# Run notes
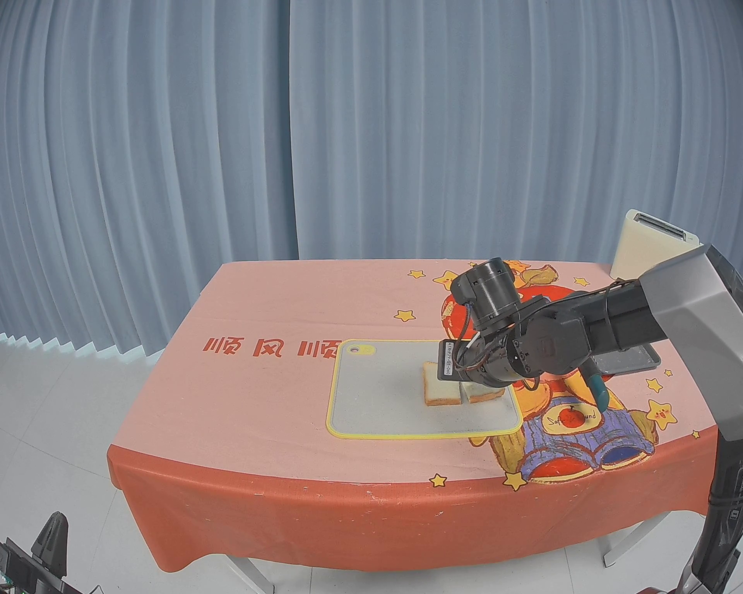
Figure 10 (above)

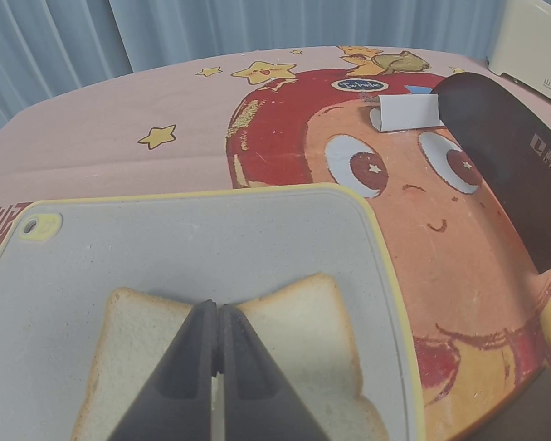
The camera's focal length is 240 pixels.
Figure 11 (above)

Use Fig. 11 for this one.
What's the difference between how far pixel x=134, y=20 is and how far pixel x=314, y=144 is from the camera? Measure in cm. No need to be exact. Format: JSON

{"answer_cm": 34}

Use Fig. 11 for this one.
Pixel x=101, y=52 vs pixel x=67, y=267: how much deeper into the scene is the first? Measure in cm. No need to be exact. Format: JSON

{"answer_cm": 46}

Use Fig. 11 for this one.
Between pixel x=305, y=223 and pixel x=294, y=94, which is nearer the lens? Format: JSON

{"answer": "pixel x=305, y=223"}

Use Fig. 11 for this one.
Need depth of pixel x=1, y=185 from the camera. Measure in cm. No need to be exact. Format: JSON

{"answer_cm": 15}

